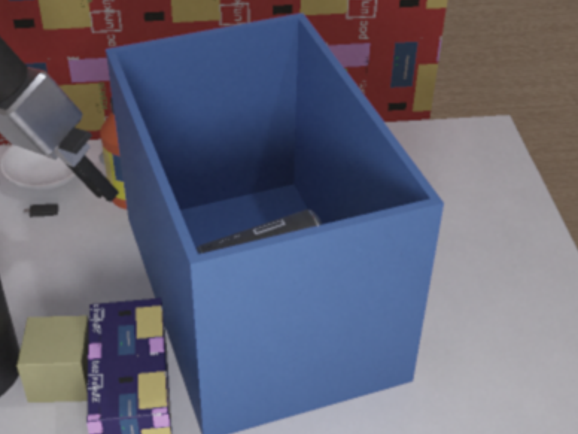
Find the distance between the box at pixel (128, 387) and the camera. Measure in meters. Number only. 0.745
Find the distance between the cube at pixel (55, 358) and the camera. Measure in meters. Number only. 0.788
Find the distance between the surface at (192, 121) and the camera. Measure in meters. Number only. 0.935
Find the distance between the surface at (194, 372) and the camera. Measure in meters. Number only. 0.755
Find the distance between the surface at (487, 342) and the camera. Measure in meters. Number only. 0.885
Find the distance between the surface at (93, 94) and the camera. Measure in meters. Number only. 1.465
